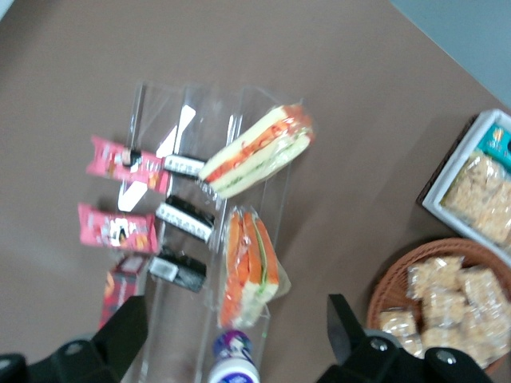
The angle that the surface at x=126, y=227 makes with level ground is 4°.
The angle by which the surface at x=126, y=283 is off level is 6°.
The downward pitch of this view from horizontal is 82°.
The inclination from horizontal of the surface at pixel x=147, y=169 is 6°.
